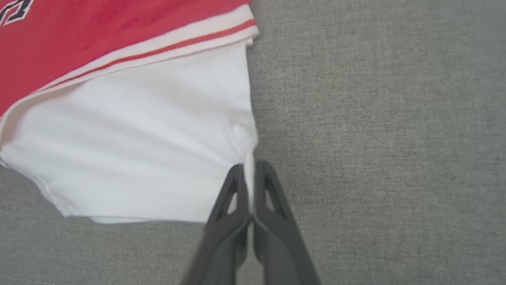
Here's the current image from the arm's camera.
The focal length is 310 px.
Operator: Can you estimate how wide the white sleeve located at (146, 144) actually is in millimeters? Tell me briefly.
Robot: Around 77 millimetres, I'd say.
